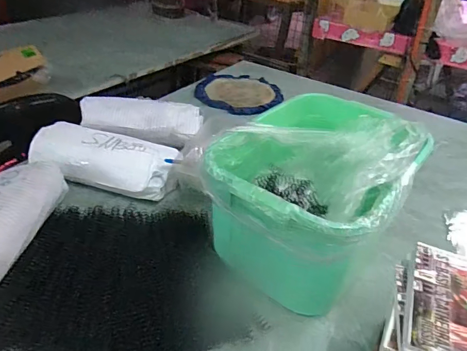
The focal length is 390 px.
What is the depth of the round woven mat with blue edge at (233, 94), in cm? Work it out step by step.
Edges: (193, 93), (283, 96)
Physical size ≈ 26.8 cm
Apparent size = √((283 − 193)² + (96 − 93)²) = 90 px
Depth = focal length × physical size / apparent size = 390 × 26.8 / 90 = 116.1 cm
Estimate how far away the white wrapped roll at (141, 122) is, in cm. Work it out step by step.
Edges: (80, 108), (202, 123)
Physical size ≈ 26.6 cm
Apparent size = √((202 − 80)² + (123 − 108)²) = 123 px
Depth = focal length × physical size / apparent size = 390 × 26.6 / 123 = 84.3 cm
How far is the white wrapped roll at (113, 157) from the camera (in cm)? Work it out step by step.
Edges: (31, 142), (176, 179)
Physical size ≈ 28.2 cm
Apparent size = √((176 − 31)² + (179 − 142)²) = 150 px
Depth = focal length × physical size / apparent size = 390 × 28.2 / 150 = 73.3 cm
